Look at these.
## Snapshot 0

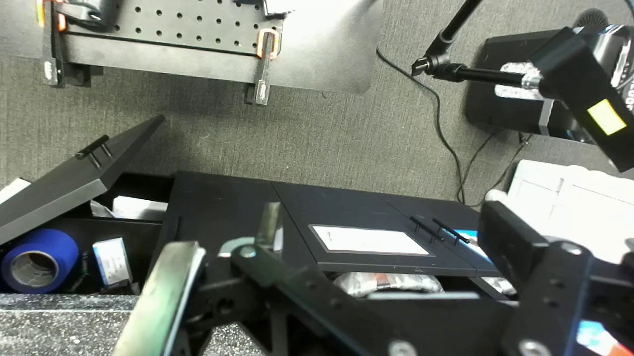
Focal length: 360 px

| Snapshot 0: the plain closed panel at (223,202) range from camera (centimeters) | 94.5 |
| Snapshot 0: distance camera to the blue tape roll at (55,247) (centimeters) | 74.0 |
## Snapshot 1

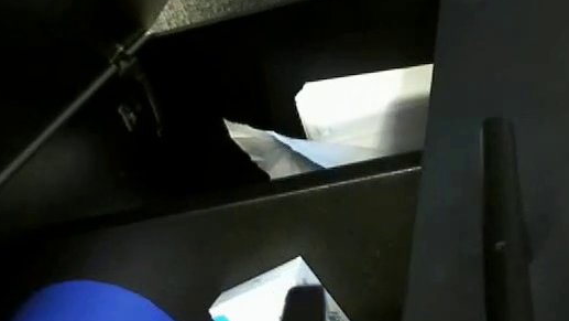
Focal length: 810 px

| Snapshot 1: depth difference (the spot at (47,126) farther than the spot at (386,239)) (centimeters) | 20.9 |
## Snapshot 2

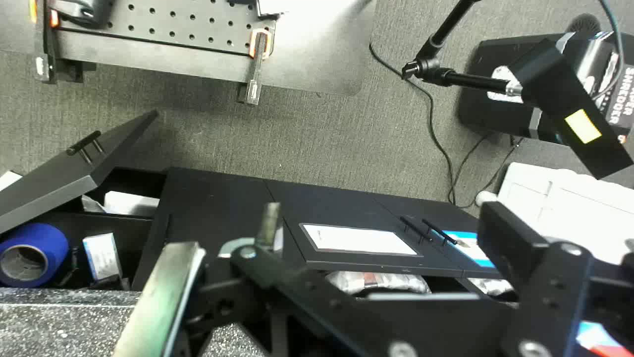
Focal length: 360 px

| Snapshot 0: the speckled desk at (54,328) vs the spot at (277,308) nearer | spot at (277,308) |
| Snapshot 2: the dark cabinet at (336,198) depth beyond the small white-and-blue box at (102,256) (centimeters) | 35.2 |
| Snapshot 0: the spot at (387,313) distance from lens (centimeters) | 7.9 |
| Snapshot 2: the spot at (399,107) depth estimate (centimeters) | 136.4 |
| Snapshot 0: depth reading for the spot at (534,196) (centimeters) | 139.7 |
